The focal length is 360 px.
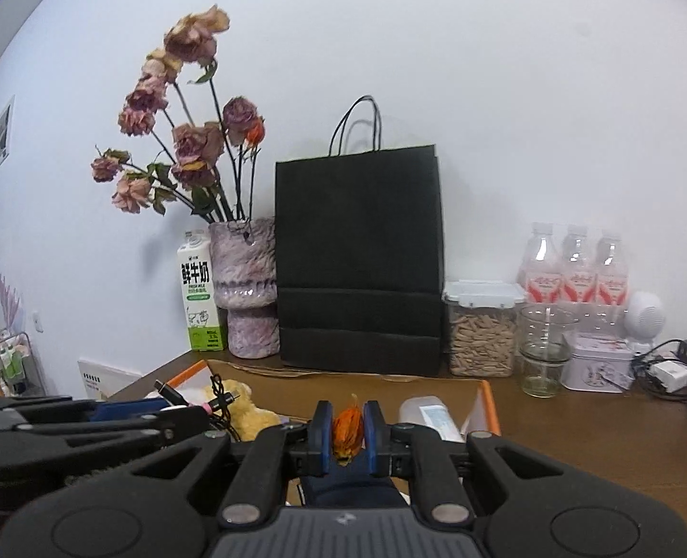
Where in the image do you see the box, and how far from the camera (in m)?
(488, 401), 0.279 m

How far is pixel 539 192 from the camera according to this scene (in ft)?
1.66

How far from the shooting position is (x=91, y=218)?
0.88 meters

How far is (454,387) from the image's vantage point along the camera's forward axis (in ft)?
1.08

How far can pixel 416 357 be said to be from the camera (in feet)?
1.62

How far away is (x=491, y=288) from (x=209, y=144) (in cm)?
46.3

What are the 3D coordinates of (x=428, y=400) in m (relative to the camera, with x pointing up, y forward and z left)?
(-0.108, 0.300, -0.077)

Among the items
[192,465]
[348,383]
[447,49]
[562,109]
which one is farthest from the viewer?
[447,49]

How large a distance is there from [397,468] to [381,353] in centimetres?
43.3

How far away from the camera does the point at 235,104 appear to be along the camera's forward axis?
459 mm

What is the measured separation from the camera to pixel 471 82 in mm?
507

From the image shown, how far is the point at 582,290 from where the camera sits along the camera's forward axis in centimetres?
45.8

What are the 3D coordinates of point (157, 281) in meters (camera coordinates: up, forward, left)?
(0.006, 0.810, 0.468)

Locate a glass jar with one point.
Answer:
(545, 353)

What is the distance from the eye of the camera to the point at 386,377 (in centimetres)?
35.1

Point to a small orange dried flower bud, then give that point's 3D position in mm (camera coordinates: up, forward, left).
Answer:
(347,434), at (-53, 114, -1)

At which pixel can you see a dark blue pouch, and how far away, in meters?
(352, 482), 0.224 meters

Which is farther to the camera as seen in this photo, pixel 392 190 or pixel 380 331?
pixel 380 331

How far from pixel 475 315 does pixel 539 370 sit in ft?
0.39

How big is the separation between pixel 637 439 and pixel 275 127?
752mm
